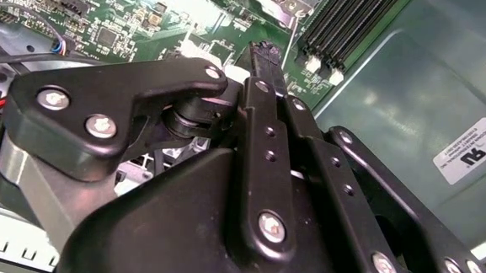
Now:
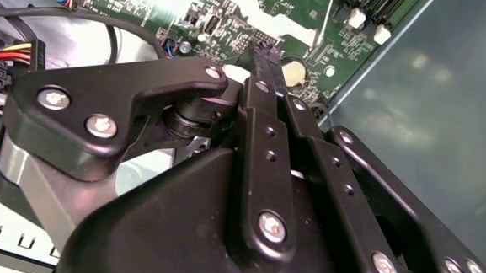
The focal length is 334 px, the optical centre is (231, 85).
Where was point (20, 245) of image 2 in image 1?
[24, 257]
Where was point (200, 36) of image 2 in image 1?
hidden
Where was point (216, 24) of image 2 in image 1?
hidden
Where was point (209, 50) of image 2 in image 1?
hidden
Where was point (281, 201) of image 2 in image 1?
on the gripper
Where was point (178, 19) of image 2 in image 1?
hidden
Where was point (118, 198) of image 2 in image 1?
on the gripper
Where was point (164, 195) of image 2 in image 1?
on the gripper
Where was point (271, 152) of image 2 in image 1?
on the gripper
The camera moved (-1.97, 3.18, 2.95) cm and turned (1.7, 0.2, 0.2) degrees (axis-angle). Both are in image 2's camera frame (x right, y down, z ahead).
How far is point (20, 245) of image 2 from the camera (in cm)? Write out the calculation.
Match in image 1: (24, 257)
Lens distortion: small
With the camera's turn undone = (24, 257) rotated by (-1.7, -0.2, -0.2) degrees = (20, 271)
Parallax in y = 271 − 245 = 26 px
Pixels from centre = 271 − 85 = 186 px
Depth = (focal length × move down − pixels from centre × move ahead) ÷ parallax = (334 × 3.18 − 186 × 2.95) ÷ 26 = (1062.12 − 548.7) ÷ 26 = 513.42 ÷ 26 = 19.7 cm
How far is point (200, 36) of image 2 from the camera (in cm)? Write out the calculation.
Match in image 1: hidden, so can't triangulate
Estimated depth ≈ 20.8 cm
